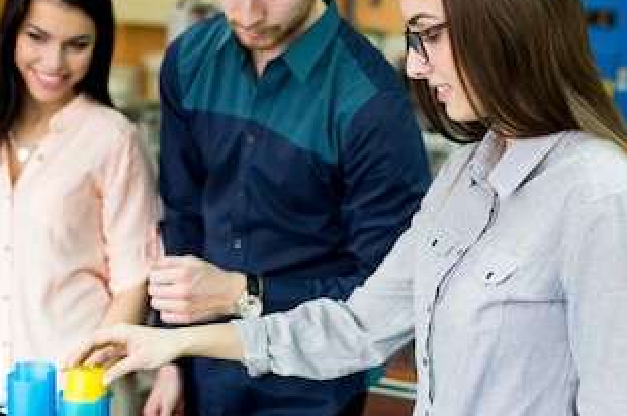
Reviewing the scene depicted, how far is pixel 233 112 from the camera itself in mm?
1735

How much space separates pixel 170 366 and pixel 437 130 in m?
0.66

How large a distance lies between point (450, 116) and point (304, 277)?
537mm

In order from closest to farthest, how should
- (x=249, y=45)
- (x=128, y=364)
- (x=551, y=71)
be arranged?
(x=551, y=71) < (x=128, y=364) < (x=249, y=45)

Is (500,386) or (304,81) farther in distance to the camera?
(304,81)

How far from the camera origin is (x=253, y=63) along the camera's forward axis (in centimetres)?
174

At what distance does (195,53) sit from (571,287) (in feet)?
2.92

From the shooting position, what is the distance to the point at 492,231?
121cm

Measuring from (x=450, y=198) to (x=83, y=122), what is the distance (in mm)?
751

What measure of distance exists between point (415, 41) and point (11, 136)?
874 millimetres

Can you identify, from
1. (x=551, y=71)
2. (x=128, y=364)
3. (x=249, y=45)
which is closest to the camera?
(x=551, y=71)

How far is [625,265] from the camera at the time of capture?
3.48ft

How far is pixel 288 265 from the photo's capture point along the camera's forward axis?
5.59ft

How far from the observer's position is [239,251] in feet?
5.68

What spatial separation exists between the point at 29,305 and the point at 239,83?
18.9 inches

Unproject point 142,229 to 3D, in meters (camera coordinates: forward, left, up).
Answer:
(1.84, 0.28, -0.03)

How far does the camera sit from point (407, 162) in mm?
1657

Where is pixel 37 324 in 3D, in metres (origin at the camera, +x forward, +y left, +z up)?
(1.79, 0.44, -0.18)

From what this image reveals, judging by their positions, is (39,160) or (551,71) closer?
(551,71)

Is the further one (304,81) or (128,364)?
(304,81)

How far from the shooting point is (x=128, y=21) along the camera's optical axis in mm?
7055

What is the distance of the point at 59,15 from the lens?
1763 millimetres

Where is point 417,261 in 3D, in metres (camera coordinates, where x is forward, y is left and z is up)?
(1.31, -0.12, -0.06)
